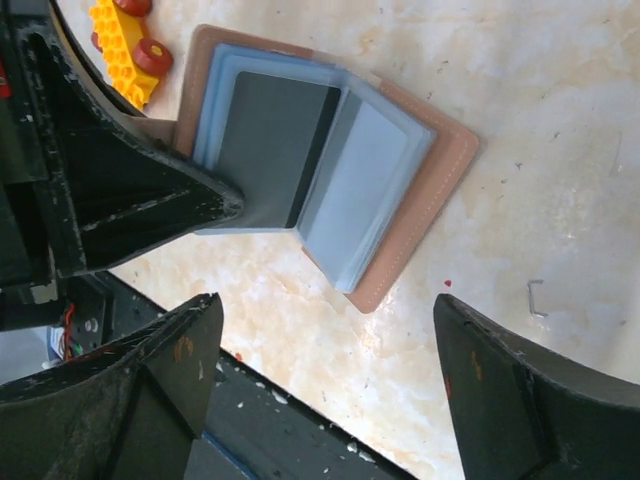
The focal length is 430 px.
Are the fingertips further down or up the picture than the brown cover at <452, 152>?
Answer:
Down.
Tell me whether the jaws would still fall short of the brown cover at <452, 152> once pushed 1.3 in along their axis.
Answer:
Yes.
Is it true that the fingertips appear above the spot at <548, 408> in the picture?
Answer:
Yes.
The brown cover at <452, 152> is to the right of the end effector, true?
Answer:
Yes.
